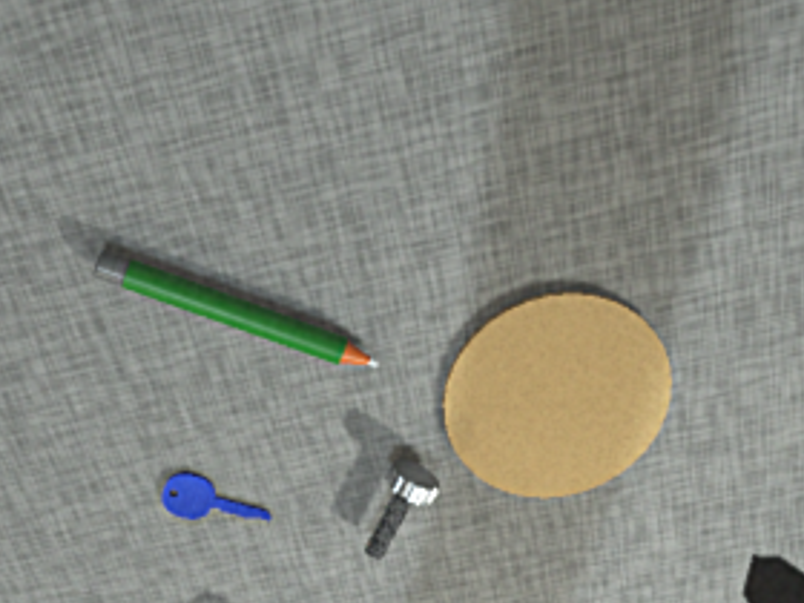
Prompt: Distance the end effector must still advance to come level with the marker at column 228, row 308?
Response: About 25.2 centimeters.

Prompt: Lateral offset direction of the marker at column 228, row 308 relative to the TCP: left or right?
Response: The answer is left.

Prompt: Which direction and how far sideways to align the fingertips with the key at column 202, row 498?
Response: For the key at column 202, row 498: 5.2 centimeters left.

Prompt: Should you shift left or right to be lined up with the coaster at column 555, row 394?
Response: For the coaster at column 555, row 394, it's right.

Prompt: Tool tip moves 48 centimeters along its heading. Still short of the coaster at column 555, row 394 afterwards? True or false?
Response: false

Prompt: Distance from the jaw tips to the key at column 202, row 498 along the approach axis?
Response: About 26.2 centimeters along the axis.

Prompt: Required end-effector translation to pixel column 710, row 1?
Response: Roughly 14.7 centimeters right, 5.9 centimeters up and 26.5 centimeters forward.

